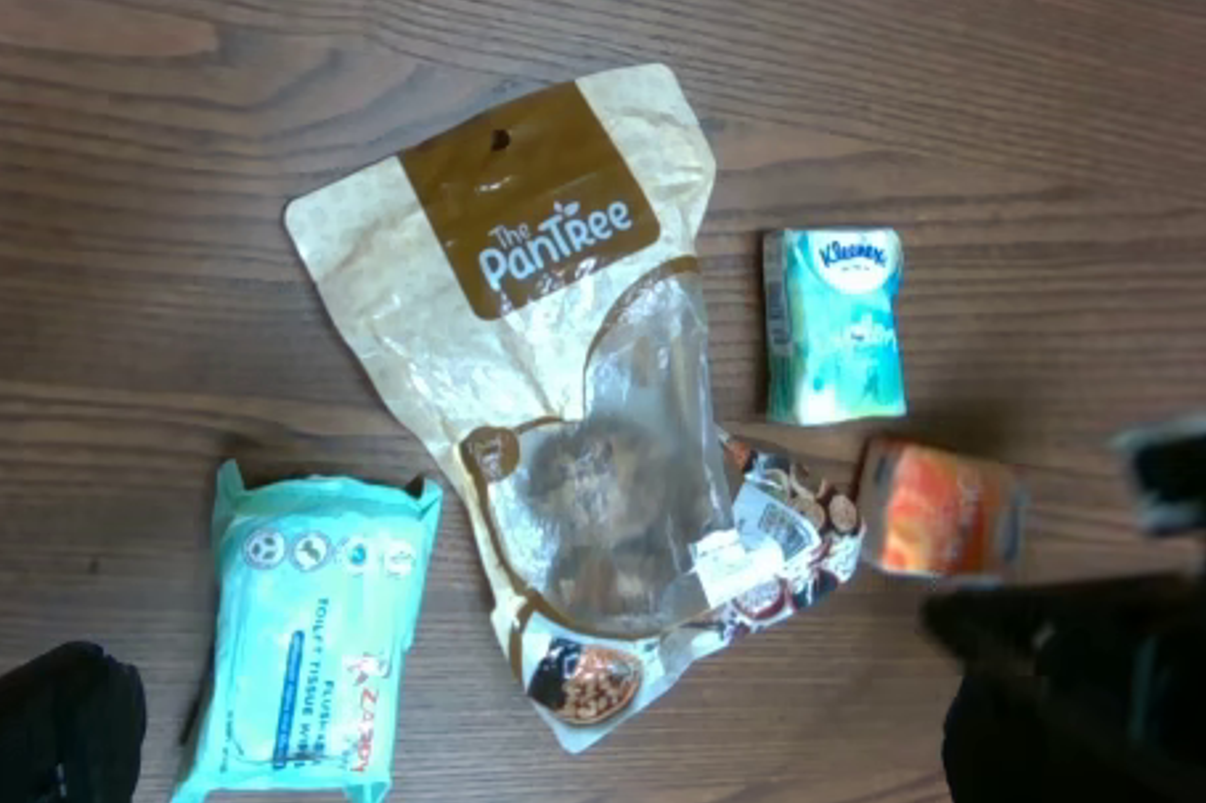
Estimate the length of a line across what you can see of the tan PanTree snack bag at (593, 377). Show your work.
Actual size ≈ 19.2 cm
Edges: (465, 122), (710, 610)
Size in the image = √((710 - 465)² + (610 - 122)²) = 546 px
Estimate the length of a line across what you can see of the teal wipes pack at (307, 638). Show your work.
Actual size ≈ 10.8 cm
Edges: (286, 787), (331, 477)
Size in the image = √((331 - 286)² + (787 - 477)²) = 313 px
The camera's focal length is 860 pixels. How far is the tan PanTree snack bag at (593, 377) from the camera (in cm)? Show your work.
Distance from the camera = focal length × actual size / size in the image = 860 × 19.2 / 546 = 30.2 cm
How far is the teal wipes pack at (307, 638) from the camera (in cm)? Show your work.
Distance from the camera = focal length × actual size / size in the image = 860 × 10.8 / 313 = 29.7 cm
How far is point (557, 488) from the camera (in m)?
0.316
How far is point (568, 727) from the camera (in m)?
0.319
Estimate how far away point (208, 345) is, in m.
0.294
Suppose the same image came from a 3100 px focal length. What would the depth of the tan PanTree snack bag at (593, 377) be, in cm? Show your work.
Distance from the camera = focal length × actual size / size in the image = 3100 × 19.2 / 546 = 109.0 cm
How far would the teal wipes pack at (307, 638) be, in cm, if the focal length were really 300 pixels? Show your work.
Distance from the camera = focal length × actual size / size in the image = 300 × 10.8 / 313 = 10.4 cm
